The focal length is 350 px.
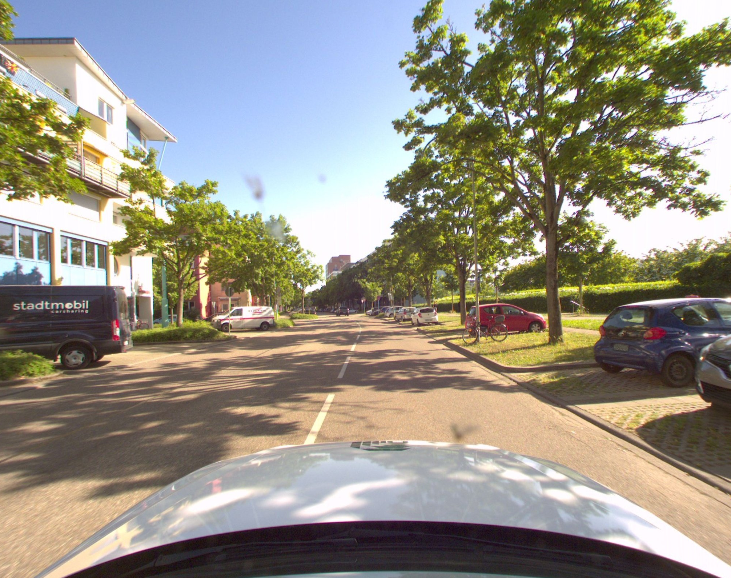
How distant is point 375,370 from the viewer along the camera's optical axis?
28.3 feet

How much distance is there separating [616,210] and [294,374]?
13465mm

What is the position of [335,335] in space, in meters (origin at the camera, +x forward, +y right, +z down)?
(21.07, -1.75, 2.76)

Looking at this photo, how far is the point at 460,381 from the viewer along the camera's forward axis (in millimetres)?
7140

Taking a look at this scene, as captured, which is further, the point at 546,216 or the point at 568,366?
the point at 546,216

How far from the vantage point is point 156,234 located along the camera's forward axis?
1883 cm

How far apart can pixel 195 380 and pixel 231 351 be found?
6.50 meters

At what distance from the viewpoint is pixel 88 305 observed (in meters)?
10.7

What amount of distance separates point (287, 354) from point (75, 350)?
6058mm

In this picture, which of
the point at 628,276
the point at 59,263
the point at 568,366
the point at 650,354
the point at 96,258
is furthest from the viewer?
the point at 628,276

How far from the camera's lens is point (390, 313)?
44.8 metres

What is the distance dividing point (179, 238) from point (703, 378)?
865 inches

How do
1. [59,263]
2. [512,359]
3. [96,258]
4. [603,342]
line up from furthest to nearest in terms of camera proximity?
[96,258], [59,263], [512,359], [603,342]

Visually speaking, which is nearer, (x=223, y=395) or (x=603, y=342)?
(x=223, y=395)

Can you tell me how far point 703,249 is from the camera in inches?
1359

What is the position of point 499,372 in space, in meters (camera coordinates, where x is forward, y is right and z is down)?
(8.06, 3.16, 1.94)

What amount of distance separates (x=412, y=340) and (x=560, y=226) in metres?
7.63

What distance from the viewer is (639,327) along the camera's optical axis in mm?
6195

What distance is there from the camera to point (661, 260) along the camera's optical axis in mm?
35743

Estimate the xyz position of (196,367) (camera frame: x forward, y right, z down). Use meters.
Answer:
(10.21, -4.85, 2.27)

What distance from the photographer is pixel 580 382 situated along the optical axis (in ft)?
21.1

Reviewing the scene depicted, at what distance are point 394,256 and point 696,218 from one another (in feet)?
75.8

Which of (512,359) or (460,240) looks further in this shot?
(460,240)
